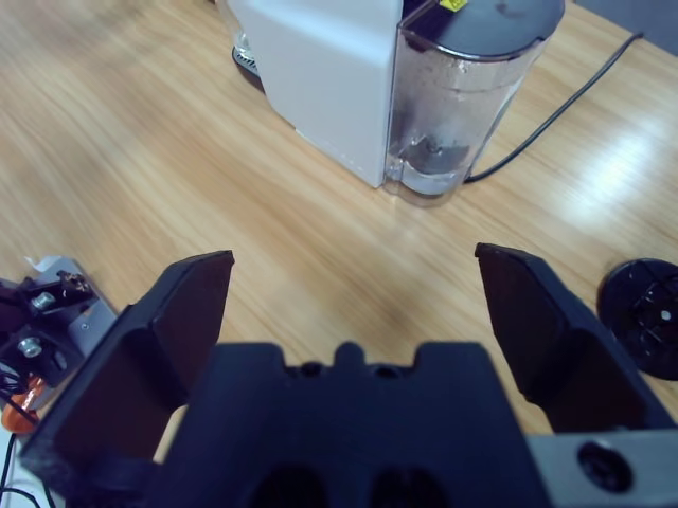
The point at [328, 240] sits 32.2 centimeters from the camera.
Between the point at [612, 85] and the point at [21, 52], the one closer to the camera is the point at [612, 85].
Looking at the point at [70, 46] and the point at [247, 51], the one further back is the point at [70, 46].
By my estimate, the point at [96, 64] is 42.9 centimeters from the camera.
The real-world distance between the point at [622, 409] and the point at [96, 64] is approximately 63.3 centimeters.
A straight line from the point at [21, 52] to the point at [612, 85] would be 84.2 centimeters long.
The direct distance between the point at [247, 51] and the point at [328, 240] works out to 26.7 centimeters.
